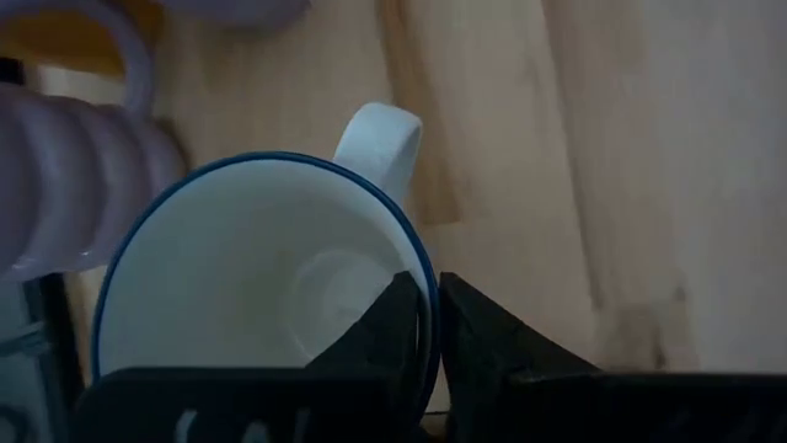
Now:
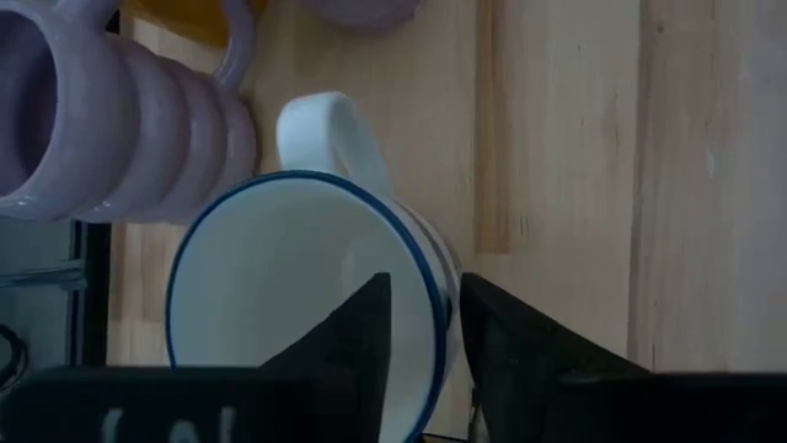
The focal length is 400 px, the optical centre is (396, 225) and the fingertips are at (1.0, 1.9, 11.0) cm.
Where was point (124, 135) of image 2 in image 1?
[25, 185]
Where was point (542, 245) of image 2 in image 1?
[489, 205]
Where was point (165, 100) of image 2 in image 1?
[65, 139]
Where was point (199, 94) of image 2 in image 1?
[108, 128]
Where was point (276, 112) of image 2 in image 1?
[197, 130]
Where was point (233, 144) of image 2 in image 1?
[157, 173]
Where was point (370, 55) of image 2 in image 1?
[276, 52]
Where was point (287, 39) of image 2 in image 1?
[191, 54]
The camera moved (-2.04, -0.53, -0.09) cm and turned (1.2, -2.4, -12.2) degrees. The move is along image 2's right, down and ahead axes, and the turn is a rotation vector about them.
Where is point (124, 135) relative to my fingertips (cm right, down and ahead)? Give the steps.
In image 1: (25, 185)
Lens distortion: small
Without the rotation = (25, 185) rotated by (-1.2, 2.4, 12.2) degrees = (71, 122)
Parallax in x = 71 - 124 = -53 px
Pixels from centre = 71 - 396 = -325 px
Depth = (focal length × move right - pixels from centre × move ahead) / parallax = (400 × (-2.04) - (-325) × (-0.09)) / (-53) = (-816 - 29.25) / (-53) = -845.25 / (-53) = 15.9 cm
Right of the camera ≈ -11.0 cm
Down from the camera ≈ -3.6 cm
Offset = (right, down, depth) - fingertips = (-11.0, -3.6, 15.9) - (1.0, 1.9, 11.0) = (-12.0, -5.5, 4.9) cm
Between the fingers? no
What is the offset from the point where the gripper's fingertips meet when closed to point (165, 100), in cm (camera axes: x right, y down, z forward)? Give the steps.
In image 1: (65, 139)
Lens distortion: small
Without the rotation = (65, 139) rotated by (-1.2, 2.4, 12.2) degrees = (117, 87)
Parallax in x = 117 - 165 = -48 px
Pixels from centre = 117 - 396 = -279 px
Depth = (focal length × move right - pixels from centre × move ahead) / parallax = (400 × (-2.04) - (-279) × (-0.09)) / (-48) = (-816 - 25.11) / (-48) = -841.11 / (-48) = 17.5 cm
Right of the camera = (x - centre x) × depth / focal length = (165 - 396) × 17.5 / 400 = -10.1 cm
Down from the camera = (y - centre y) × depth / focal length = (100 - 225) × 17.5 / 400 = -5.5 cm
Offset = (right, down, depth) - fingertips = (-10.1, -5.5, 17.5) - (1.0, 1.9, 11.0) = (-11.1, -7.4, 6.5) cm
Between the fingers? no
